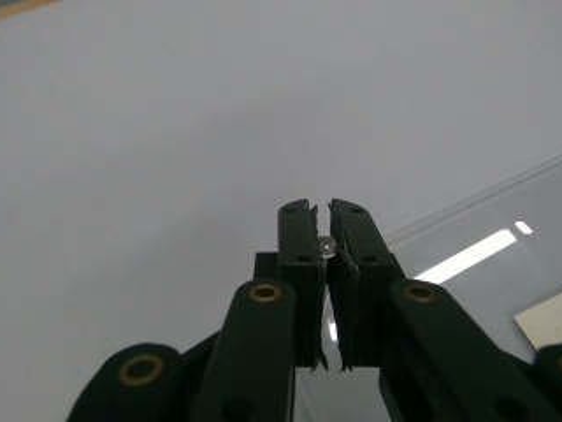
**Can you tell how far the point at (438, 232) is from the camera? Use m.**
0.163 m

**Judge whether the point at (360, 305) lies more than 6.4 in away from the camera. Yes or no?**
No

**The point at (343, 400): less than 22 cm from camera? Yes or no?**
Yes

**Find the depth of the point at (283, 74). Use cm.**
21.1 cm

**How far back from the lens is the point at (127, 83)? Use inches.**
8.3 in

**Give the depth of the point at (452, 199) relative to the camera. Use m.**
0.170 m

